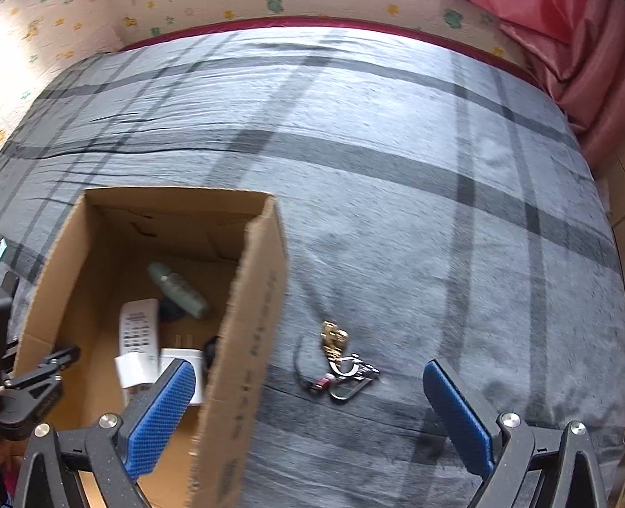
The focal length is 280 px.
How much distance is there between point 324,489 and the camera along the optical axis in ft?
0.590

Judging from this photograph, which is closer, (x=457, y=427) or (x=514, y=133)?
(x=457, y=427)

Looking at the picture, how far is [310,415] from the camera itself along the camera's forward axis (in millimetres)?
216

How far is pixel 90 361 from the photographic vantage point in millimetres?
233

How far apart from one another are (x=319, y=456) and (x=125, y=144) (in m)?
0.599

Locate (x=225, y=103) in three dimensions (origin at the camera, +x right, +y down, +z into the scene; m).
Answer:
(-0.160, -0.285, 0.452)

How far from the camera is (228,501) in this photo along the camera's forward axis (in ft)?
0.480

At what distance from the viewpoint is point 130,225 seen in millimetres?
258

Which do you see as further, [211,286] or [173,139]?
[173,139]

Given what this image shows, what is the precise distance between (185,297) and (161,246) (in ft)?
0.253

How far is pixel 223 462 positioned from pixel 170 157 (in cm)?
42.2

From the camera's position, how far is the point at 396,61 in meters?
0.503

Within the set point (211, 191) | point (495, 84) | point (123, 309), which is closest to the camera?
point (211, 191)

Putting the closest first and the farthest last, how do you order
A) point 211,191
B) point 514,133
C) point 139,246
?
1. point 211,191
2. point 139,246
3. point 514,133

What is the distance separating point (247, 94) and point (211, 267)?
36.3 centimetres

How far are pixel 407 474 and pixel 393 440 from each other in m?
0.038

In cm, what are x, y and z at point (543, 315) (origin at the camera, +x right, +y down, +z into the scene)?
(27.6, 6.5, 24.2)

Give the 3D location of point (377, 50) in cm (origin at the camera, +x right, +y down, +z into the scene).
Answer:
(15.3, -49.5, 52.7)

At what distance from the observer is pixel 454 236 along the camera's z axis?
0.299 m

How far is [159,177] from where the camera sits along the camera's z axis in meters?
0.370

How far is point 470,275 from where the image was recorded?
0.273 metres

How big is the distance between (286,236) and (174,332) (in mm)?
158
